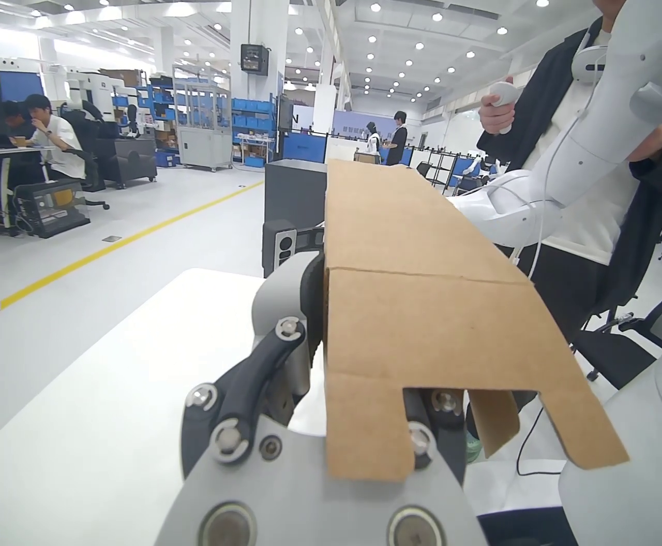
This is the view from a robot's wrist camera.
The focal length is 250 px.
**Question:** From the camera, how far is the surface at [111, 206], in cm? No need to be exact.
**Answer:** 280 cm.

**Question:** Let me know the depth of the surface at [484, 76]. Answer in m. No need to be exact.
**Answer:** 5.74 m.

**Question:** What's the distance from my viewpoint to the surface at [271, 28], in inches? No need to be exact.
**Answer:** 191 in.

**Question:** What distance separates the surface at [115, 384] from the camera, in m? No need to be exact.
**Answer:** 0.36 m.

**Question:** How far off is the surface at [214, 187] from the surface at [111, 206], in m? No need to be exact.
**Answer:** 1.64 m.

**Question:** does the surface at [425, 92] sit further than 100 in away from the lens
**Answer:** Yes.

